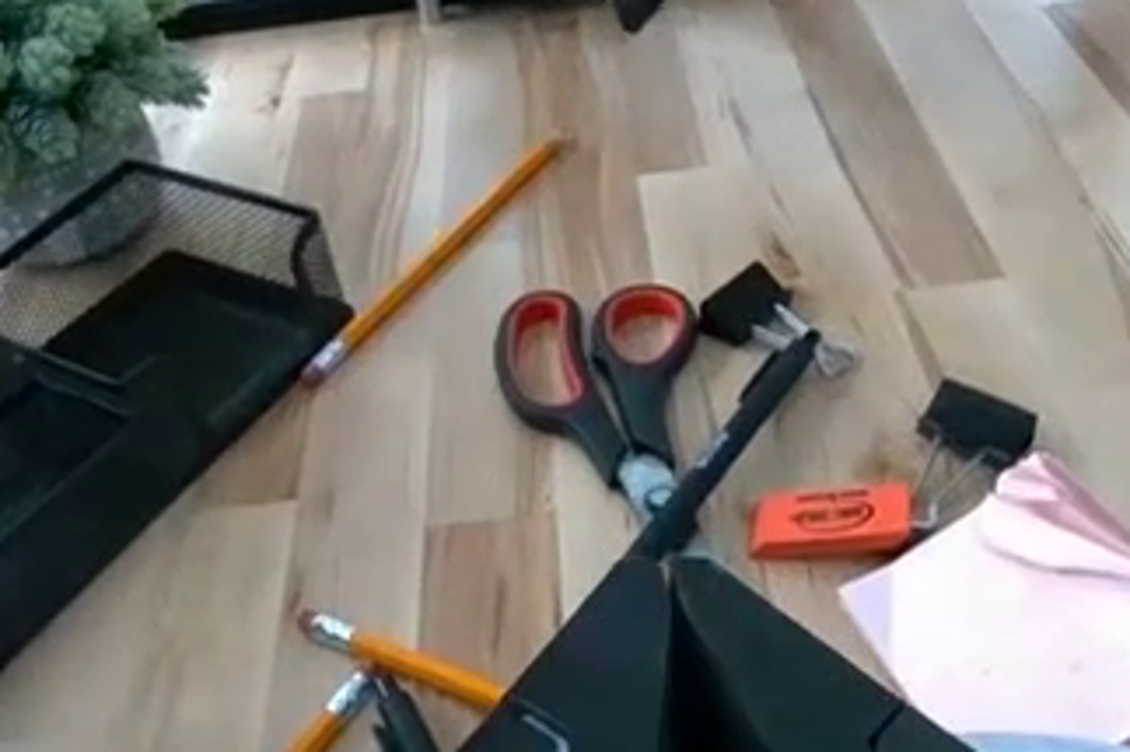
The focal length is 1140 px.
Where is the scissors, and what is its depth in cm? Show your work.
Location: (617, 376)
Edge pixels: (497, 376), (670, 403)
Size in the image = sqrt((670 - 497)**2 + (403 - 376)**2) = 175 px
Physical size ~ 6.4 cm
Depth = focal length * physical size / size in the image = 1140 * 6.4 / 175 = 41.7 cm
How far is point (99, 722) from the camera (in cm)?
33.0
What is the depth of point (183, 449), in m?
0.386
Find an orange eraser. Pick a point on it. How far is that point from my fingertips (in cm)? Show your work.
Where the fingertips would meet: pixel (686, 620), depth ~ 11.0 cm
Orange eraser: pixel (848, 519), depth ~ 34.0 cm
Ahead = object depth - fingertip depth = 34.0 - 11.0 = 23.0 cm
Right of the fingertips ~ 7.0 cm
Down from the fingertips ~ 1.0 cm
Distance = sqrt(ahead**2 + right**2 + down**2) = sqrt(23.0**2 + 7.0**2 + 1.0**2) = 24.1 cm
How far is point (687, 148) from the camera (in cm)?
51.6
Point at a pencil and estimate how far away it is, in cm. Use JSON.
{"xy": [491, 204], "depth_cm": 49.2}
